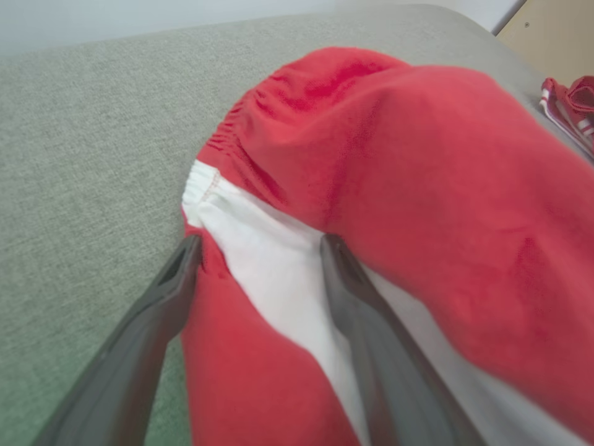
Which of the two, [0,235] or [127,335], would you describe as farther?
[0,235]

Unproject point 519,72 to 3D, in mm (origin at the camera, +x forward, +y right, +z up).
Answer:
(364, 249, 169)

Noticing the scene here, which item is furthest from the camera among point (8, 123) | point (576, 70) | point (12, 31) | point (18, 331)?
point (576, 70)

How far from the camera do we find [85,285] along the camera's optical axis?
9.4cm

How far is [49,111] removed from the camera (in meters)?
0.130

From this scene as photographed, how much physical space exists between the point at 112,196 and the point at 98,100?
6.5cm

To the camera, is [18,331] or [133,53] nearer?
[18,331]

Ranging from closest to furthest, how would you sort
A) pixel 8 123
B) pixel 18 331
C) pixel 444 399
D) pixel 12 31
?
pixel 444 399 → pixel 18 331 → pixel 8 123 → pixel 12 31

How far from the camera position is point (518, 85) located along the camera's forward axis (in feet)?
1.108

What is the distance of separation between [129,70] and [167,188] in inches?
3.66

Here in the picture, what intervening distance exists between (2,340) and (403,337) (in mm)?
114

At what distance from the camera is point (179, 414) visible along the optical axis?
0.084m

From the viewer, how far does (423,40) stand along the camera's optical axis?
1.101ft

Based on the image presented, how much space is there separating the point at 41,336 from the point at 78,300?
0.59 inches

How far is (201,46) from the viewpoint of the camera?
0.673 feet

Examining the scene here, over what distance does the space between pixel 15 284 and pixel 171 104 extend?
0.380ft

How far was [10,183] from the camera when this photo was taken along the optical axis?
4.04 inches

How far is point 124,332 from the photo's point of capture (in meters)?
0.064

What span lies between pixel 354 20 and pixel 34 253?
0.344m

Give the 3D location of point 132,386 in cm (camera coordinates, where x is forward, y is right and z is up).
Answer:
(5.6, -3.4, -3.4)

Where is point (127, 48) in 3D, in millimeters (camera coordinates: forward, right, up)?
(178, -107, 111)

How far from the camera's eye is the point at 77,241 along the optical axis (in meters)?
0.101
